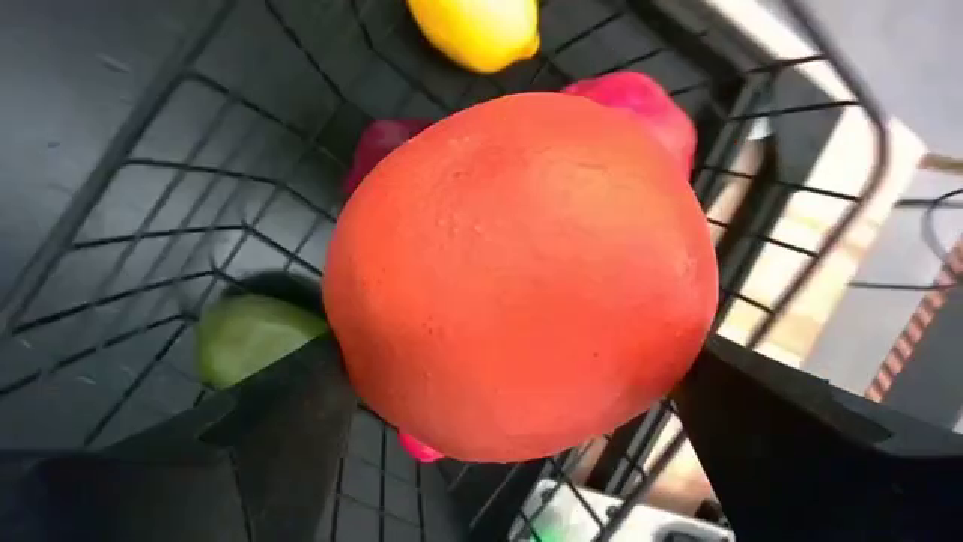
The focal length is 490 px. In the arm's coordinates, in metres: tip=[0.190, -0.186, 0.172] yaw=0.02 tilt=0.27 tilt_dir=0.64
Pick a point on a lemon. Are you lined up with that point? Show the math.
Lemon: at (474, 30)
Going straight down, the gripper lands at: (527, 353)
Gap right in the picture ≈ 0.018 m, ignoring height (the point only appears left of the landing spot because of the viewpoint)
Gap up in the picture ≈ 0.104 m
Picture right, in the arm's axes = (cos(yaw), sin(yaw)) = (cos(0.02), sin(0.02)) = (1.000, 0.020)
Picture up, in the arm's axes = (-sin(yaw), cos(yaw)) = (-0.020, 1.000)
Move = gap right × picture right + gap up × picture up = 0.018 × (1.000, 0.020) + 0.104 × (-0.020, 1.000) = (0.016, 0.104) m
Target = tip + move = (0.190, -0.186) + (0.016, 0.104) = (0.206, -0.082) m
Length of the move = √(0.016² + 0.104²) = 0.105 m
Lined up (within 0.02 m)? 0.105 ≥ 0.02, so no
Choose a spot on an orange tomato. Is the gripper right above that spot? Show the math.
Orange tomato: at (521, 277)
Going straight down, the gripper lands at: (527, 353)
Gap right in the picture ≈ -0.010 m
Gap up in the picture ≈ 0.023 m
Picture right, in the arm's axes = (cos(yaw), sin(yaw)) = (cos(0.02), sin(0.02)) = (1.000, 0.020)
Picture up, in the arm's axes = (-sin(yaw), cos(yaw)) = (-0.020, 1.000)
Move = gap right × picture right + gap up × picture up = -0.010 × (1.000, 0.020) + 0.023 × (-0.020, 1.000) = (-0.010, 0.023) m
Target = tip + move = (0.190, -0.186) + (-0.010, 0.023) = (0.180, -0.163) m
Length of the move = √((-0.010)² + 0.023²) = 0.025 m
Lined up (within 0.02 m)? 0.025 ≥ 0.02, so no
